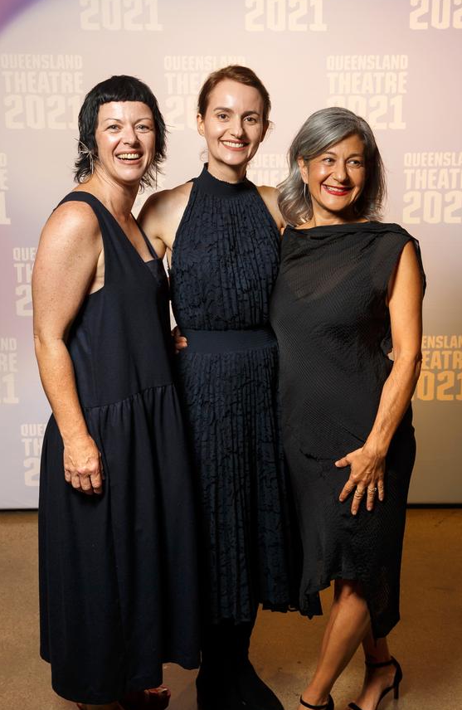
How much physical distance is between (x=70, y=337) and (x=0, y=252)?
6.45 feet

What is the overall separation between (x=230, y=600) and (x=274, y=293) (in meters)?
0.81

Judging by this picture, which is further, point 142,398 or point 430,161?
point 430,161

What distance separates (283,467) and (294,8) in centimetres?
225

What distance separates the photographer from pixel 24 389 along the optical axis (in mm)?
3745

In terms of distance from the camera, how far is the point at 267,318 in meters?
2.05

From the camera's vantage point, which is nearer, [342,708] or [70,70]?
[342,708]

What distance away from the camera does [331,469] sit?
193 cm

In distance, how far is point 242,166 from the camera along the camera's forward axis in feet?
6.72

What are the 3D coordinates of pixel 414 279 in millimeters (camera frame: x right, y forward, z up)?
(426, 1842, 174)

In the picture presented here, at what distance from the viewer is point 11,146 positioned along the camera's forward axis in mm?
3513

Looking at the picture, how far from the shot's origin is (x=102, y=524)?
71.8 inches

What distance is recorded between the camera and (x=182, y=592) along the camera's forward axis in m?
1.93

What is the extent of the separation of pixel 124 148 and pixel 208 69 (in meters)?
1.86

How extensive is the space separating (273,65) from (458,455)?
2.01m

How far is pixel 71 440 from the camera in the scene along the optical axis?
5.85ft

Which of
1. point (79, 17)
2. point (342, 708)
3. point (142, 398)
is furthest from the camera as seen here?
point (79, 17)

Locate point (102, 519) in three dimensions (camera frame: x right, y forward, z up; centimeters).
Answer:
(-30, 183, -38)

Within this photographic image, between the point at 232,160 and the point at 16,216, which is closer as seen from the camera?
the point at 232,160

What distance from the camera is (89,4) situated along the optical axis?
3415 millimetres

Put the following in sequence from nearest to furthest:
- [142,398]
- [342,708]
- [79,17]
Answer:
1. [142,398]
2. [342,708]
3. [79,17]

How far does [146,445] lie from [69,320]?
1.12 ft

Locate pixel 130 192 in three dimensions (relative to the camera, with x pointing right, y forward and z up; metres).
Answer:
(-0.24, 1.90, 0.39)
